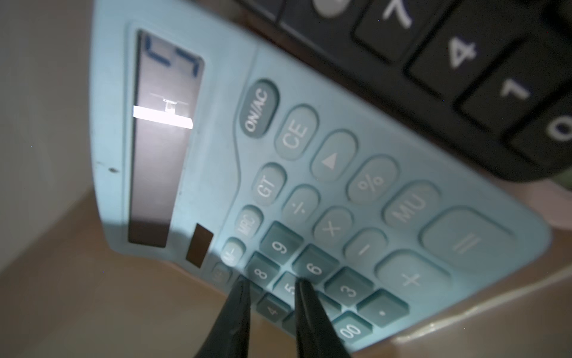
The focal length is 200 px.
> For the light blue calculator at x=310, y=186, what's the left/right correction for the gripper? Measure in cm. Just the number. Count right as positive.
1.1
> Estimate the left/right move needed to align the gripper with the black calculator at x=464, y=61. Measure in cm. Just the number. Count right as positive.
4.5
